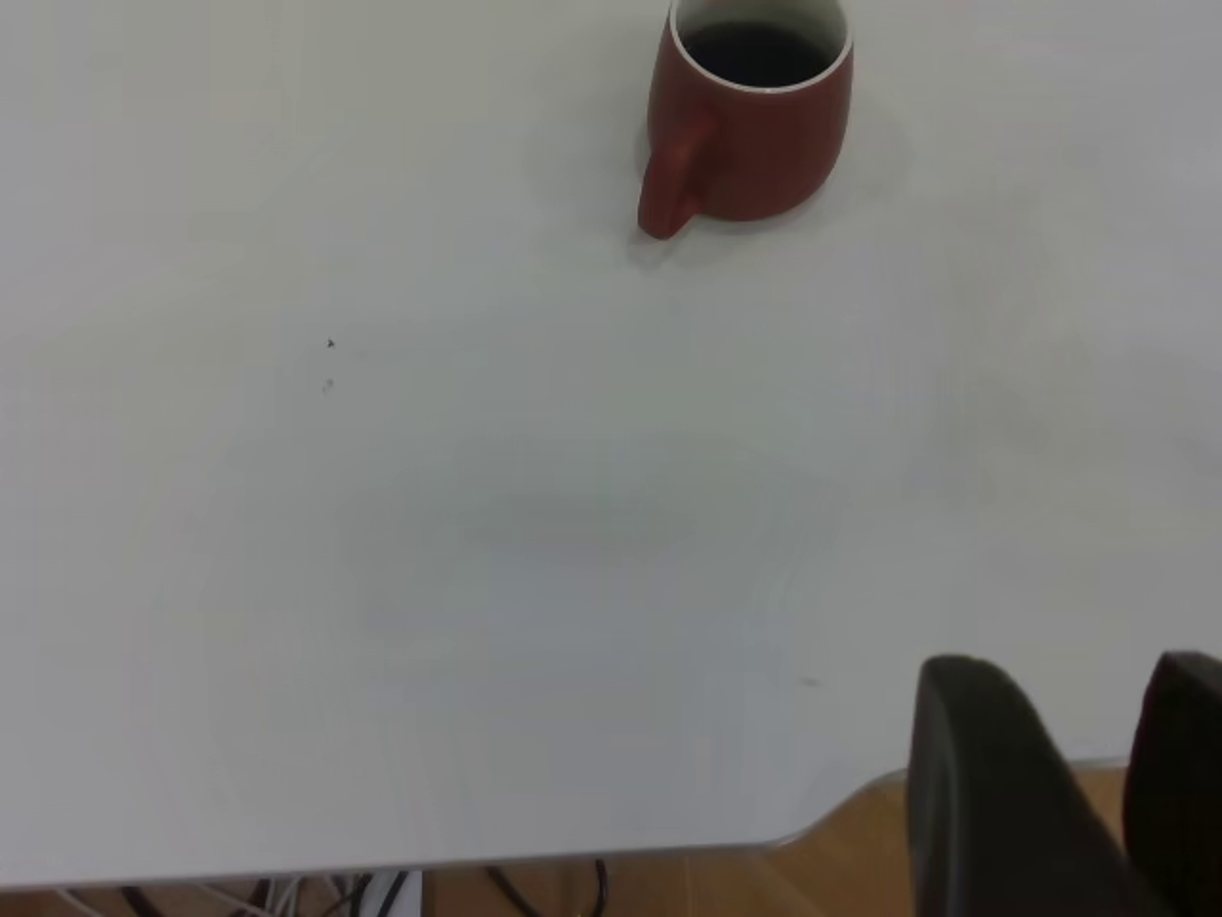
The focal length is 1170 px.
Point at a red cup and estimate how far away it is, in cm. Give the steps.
Pixel: (739, 151)
Edge pixels: (650, 109), (844, 129)
Size in the image = sqrt((844 - 650)^2 + (129 - 109)^2) = 195 px
Actual size ≈ 8.9 cm
Depth = focal length * actual size / size in the image = 1170 * 8.9 / 195 = 53.4 cm
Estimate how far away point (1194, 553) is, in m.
0.495
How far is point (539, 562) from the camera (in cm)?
49.6
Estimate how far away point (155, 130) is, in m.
0.596
